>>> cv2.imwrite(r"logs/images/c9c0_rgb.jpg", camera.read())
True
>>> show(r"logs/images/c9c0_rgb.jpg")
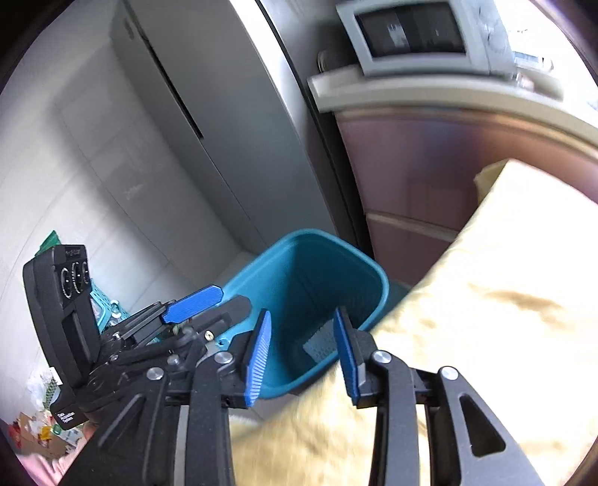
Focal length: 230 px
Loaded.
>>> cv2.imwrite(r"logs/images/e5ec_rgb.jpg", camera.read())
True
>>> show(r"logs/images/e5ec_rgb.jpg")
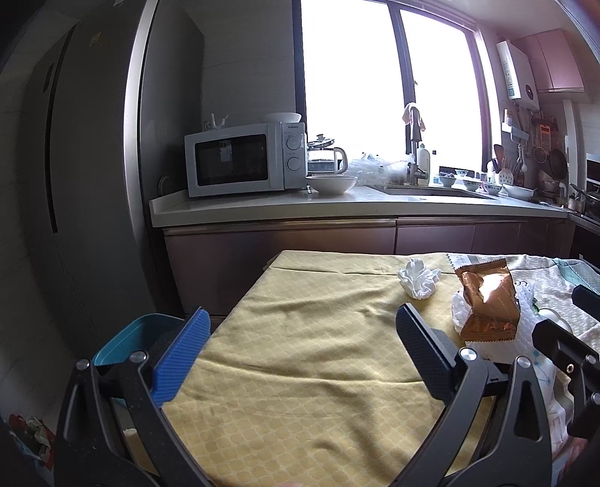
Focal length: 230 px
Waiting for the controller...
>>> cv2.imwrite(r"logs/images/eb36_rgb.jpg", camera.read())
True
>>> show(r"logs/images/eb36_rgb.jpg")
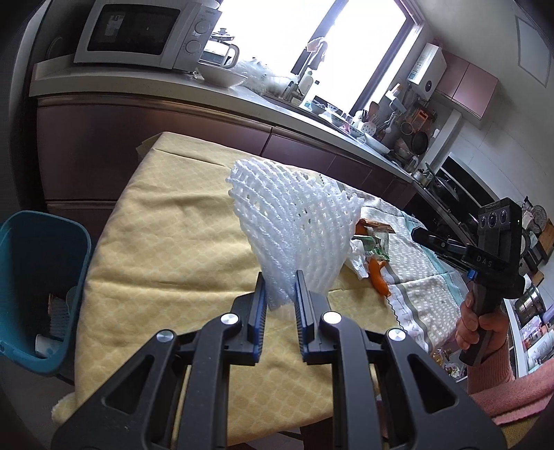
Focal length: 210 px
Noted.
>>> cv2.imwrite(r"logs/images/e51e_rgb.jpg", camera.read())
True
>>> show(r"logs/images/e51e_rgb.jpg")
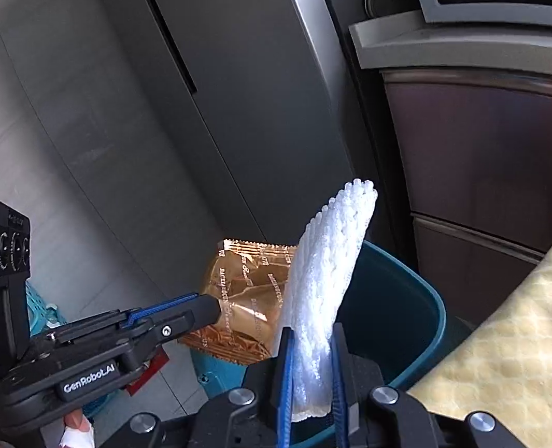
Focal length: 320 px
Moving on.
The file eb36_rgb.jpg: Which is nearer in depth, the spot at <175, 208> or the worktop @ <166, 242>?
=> Pretty sure it's the worktop @ <166, 242>.
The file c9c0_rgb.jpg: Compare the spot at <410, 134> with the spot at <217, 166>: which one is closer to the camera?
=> That's the spot at <410, 134>.
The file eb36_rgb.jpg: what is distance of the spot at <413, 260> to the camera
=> It's 43.8 centimetres away.
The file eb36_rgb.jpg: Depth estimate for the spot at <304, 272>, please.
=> Its depth is about 12.3 centimetres.
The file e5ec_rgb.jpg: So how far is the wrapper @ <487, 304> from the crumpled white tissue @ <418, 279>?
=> It comes to 16.9 centimetres.
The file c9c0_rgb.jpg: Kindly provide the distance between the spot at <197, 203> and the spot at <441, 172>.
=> I'd say 124.7 centimetres.
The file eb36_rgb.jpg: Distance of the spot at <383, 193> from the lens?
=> 129.5 centimetres from the camera.
